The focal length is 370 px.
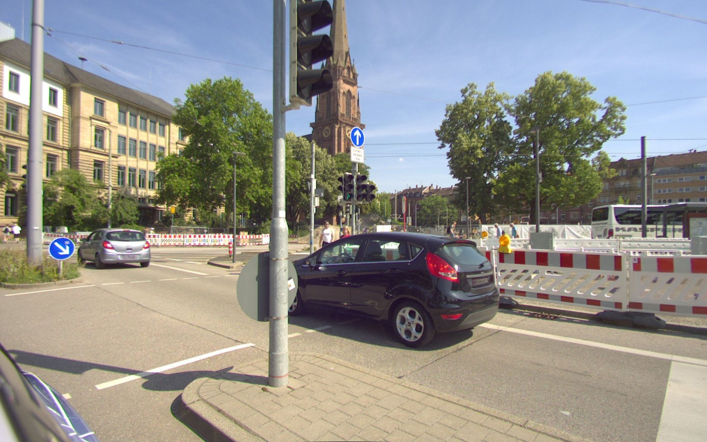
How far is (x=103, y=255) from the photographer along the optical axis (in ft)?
41.1

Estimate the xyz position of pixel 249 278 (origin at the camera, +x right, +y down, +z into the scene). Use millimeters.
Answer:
(-3119, 1804, 11632)

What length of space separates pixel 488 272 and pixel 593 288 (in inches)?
302

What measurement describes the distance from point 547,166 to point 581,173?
400cm

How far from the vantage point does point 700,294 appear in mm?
9212

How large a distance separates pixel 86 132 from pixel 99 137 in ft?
7.00

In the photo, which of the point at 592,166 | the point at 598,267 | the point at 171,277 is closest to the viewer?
the point at 598,267

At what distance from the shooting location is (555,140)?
1687 inches

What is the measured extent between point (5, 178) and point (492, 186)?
172ft

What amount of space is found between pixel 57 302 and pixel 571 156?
49708mm

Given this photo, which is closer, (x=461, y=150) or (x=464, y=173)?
(x=461, y=150)

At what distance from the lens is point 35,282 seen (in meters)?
9.31

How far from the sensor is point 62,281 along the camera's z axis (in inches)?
377

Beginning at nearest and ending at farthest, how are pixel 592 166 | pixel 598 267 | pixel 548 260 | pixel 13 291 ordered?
1. pixel 598 267
2. pixel 548 260
3. pixel 13 291
4. pixel 592 166

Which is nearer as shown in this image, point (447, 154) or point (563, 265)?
point (563, 265)

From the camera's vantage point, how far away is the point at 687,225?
79.3 ft

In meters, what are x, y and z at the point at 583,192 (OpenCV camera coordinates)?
(26.54, -2.98, 41.34)

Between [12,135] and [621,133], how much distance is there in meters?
70.1

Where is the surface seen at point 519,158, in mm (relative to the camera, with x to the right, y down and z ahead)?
(22038, -7713, 47334)

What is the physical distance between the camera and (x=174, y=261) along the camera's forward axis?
1812 centimetres

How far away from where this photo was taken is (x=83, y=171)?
156ft

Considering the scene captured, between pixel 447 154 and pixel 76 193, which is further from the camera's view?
pixel 447 154

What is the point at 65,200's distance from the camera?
1548 inches
